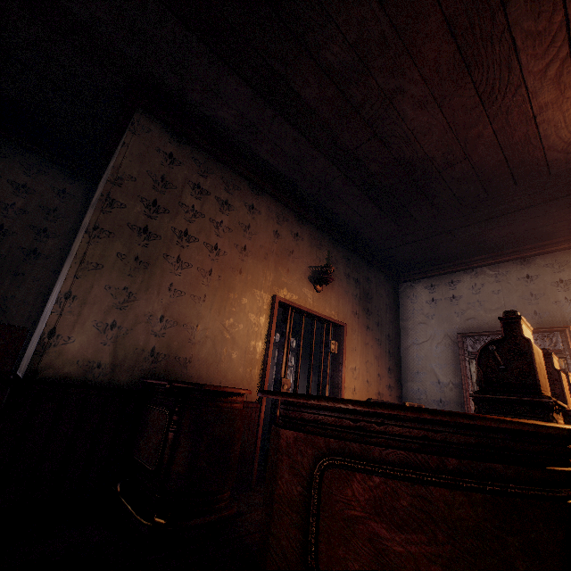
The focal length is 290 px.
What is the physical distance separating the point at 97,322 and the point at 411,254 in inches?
216

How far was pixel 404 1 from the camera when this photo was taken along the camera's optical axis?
224 cm

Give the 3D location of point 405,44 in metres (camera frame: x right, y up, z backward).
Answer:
(1.05, 2.12, -2.51)

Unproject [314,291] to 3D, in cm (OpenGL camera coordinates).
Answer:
(47, -9, -461)

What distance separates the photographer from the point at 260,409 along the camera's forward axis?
3.41 metres

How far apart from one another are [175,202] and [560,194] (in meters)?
5.06

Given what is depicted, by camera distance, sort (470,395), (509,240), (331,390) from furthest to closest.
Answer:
(509,240) > (331,390) > (470,395)

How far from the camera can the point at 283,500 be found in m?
1.23

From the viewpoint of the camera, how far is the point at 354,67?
8.93ft

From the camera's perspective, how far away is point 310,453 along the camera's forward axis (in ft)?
4.07

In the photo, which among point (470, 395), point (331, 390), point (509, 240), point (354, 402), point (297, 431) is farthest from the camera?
point (509, 240)

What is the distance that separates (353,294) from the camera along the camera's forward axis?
5.38 meters

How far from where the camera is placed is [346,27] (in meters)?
2.44

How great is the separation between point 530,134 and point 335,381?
4.02 m

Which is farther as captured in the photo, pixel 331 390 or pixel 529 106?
pixel 331 390

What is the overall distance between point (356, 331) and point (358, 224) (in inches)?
75.9

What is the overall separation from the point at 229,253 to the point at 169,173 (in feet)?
3.70

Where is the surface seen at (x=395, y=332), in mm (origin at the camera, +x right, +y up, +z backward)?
(2403, -1022, -6227)

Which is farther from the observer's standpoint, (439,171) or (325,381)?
(325,381)

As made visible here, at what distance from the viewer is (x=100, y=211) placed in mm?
2684

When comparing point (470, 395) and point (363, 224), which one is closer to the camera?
point (470, 395)

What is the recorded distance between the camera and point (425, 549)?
3.22 ft

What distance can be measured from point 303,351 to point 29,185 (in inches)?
229
